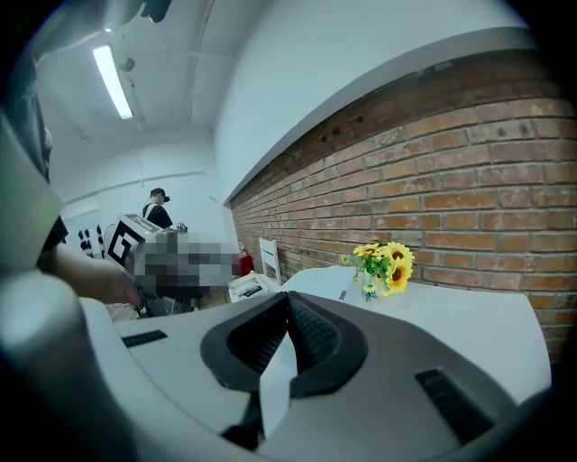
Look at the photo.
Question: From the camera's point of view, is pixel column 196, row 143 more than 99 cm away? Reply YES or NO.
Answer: YES

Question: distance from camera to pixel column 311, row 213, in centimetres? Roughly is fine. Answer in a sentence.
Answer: Looking through the camera, pixel column 311, row 213 is about 74 cm away.

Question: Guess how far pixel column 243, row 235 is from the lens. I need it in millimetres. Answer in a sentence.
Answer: Measured from the camera, pixel column 243, row 235 is 2017 mm away.

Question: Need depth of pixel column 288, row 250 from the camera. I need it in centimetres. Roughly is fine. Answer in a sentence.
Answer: Pixel column 288, row 250 is at a depth of 102 cm.

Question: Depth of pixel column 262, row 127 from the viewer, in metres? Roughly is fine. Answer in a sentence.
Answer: From where the picture was taken, pixel column 262, row 127 is about 0.71 m away.

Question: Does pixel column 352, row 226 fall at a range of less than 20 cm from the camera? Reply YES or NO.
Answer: NO

